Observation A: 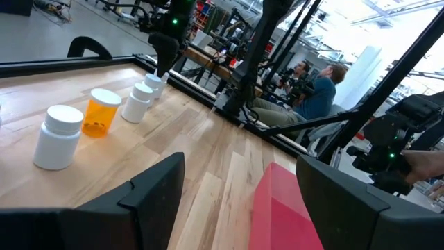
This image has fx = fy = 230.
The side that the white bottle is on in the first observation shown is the left.
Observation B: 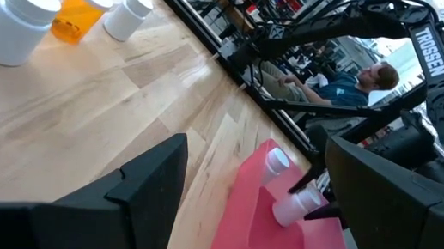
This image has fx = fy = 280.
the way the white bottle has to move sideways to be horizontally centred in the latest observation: right.
